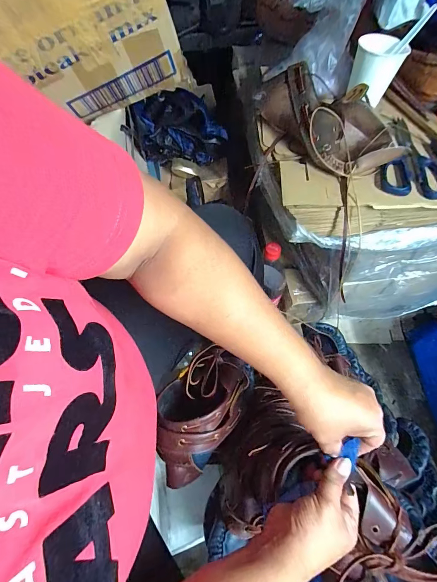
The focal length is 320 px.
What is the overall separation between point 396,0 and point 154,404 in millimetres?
686

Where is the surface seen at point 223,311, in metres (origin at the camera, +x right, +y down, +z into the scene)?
(0.004, 0.017, 0.269)

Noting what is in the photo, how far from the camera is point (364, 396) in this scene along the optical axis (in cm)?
31.5

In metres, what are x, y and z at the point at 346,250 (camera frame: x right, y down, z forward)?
(0.180, -0.058, 0.452)

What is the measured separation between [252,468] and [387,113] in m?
0.60

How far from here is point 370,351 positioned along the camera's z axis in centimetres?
80.9

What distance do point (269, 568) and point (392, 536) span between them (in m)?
0.16

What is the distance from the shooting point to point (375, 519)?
35.0cm

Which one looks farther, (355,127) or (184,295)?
(355,127)

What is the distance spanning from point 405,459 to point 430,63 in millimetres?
662

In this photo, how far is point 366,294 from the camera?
23.05 inches

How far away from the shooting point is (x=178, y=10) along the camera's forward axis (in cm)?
70.6

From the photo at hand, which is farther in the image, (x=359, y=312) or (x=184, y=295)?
(x=359, y=312)

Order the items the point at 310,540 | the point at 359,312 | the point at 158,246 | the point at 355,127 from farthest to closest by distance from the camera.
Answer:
the point at 359,312 > the point at 355,127 > the point at 310,540 > the point at 158,246

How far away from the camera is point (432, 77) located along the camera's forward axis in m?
0.49

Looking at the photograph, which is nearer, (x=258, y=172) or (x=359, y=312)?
(x=258, y=172)

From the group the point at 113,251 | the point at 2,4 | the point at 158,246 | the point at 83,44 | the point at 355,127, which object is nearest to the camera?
the point at 113,251

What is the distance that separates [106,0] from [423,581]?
70.1cm

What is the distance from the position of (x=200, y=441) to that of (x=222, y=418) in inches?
1.54

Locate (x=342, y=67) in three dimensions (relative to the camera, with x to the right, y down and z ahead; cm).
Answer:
(19.5, -35.3, 50.6)

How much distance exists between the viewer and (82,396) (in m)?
0.18

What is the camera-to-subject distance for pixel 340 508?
0.32 meters

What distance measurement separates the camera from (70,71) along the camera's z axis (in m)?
0.41
